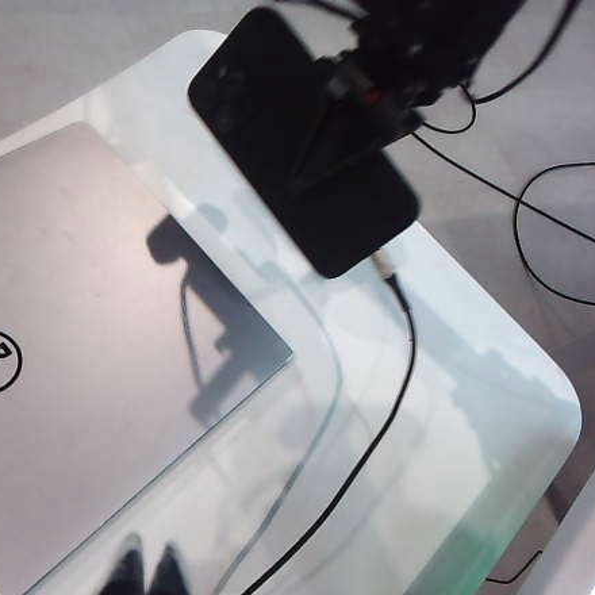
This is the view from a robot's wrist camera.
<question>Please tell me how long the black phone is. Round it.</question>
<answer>approximately 7 inches</answer>
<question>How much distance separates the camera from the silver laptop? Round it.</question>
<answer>approximately 14 inches</answer>
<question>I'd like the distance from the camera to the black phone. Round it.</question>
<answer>approximately 16 inches</answer>
